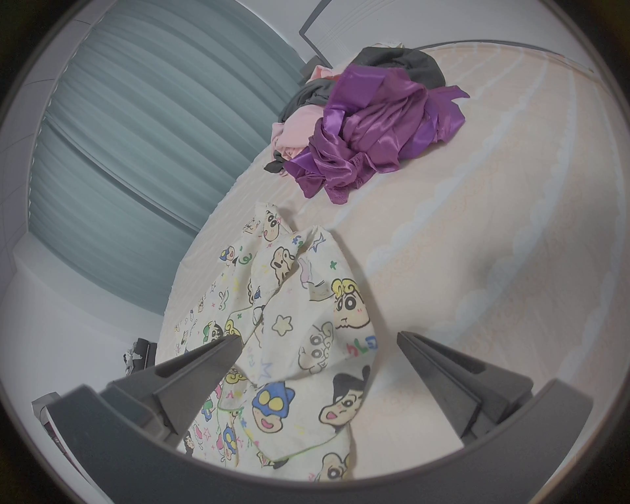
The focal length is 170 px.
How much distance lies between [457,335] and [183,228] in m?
1.852

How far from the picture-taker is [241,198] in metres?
0.619

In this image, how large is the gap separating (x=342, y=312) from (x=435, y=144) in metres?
0.207

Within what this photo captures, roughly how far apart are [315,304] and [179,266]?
61.58 inches

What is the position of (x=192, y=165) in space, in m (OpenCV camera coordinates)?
(-0.985, -0.704, 1.099)

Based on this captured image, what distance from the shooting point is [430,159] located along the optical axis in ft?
0.479

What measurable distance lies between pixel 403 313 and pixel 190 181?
1650mm

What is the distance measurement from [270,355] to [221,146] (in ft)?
4.935

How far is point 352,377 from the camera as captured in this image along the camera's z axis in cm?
8.6

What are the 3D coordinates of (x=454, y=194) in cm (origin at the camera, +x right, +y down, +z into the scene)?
(11.9, -4.9, 11.4)

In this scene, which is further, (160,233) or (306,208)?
(160,233)

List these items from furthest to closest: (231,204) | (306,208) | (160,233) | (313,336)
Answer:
(160,233), (231,204), (306,208), (313,336)

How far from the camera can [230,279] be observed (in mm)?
276

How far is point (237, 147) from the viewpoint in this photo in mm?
1154

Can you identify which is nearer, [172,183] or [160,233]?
[172,183]

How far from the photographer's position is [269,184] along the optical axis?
1.496 ft

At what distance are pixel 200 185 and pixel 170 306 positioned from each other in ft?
3.249

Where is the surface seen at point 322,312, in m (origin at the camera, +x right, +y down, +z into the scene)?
(0.007, 0.049, 0.136)

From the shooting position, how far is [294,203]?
0.953ft

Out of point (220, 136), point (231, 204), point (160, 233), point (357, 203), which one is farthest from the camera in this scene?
point (160, 233)

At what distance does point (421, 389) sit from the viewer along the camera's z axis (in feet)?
0.243

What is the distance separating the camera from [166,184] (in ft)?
3.558
